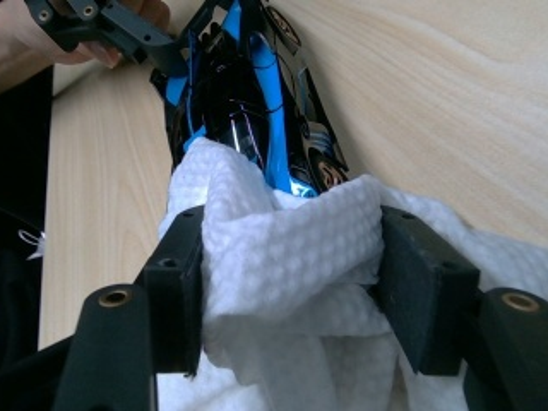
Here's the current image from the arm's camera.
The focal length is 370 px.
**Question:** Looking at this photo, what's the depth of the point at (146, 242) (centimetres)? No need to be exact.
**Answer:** That's 17 centimetres.

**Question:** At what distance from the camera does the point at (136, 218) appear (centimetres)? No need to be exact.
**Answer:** Roughly 19 centimetres from the viewpoint.

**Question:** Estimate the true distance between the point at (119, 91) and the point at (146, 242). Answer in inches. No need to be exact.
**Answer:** It's about 6 inches.

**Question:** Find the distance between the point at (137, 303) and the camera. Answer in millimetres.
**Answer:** It's roughly 59 millimetres from the lens.

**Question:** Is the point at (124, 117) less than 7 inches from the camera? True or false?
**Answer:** false

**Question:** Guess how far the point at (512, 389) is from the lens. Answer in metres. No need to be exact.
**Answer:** It's 0.05 metres away.

